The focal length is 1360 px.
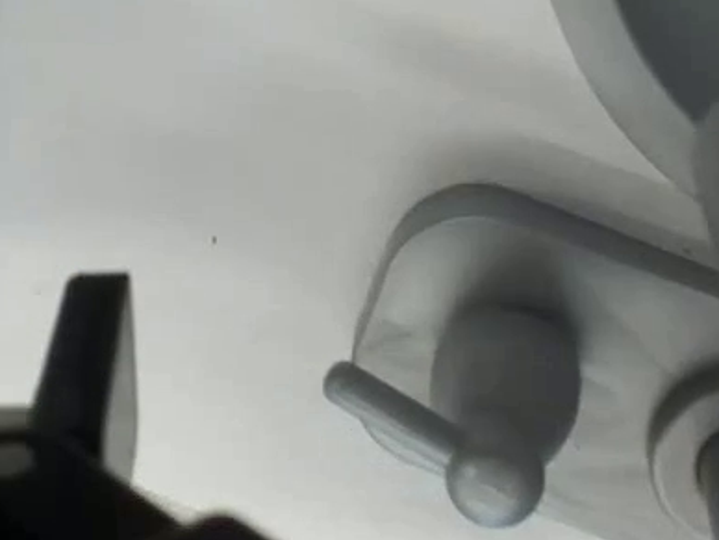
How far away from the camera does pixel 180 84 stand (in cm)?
28.7

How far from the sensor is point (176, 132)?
291 millimetres

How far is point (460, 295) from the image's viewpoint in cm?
26.9

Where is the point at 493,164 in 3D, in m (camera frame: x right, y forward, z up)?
(0.027, 0.282, 0.022)

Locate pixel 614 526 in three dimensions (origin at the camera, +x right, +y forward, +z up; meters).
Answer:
(0.051, 0.286, -0.052)

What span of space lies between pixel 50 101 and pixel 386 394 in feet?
0.333

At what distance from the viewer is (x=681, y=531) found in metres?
0.275

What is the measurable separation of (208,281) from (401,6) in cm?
7.5

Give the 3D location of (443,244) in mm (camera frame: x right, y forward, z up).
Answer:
(16, 268, 5)

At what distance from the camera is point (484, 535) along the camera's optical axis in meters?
0.310

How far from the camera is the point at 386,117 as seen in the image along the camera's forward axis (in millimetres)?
283

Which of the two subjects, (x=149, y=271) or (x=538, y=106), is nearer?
(x=538, y=106)

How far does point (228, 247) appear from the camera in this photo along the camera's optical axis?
0.298m

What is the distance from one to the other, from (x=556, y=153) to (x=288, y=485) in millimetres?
99

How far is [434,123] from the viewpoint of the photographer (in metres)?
0.282

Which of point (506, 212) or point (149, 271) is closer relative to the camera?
point (506, 212)

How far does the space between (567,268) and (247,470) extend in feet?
0.313

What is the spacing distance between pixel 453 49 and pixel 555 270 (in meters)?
0.050

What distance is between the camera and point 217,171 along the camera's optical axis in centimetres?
29.3

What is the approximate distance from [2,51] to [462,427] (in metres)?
0.130
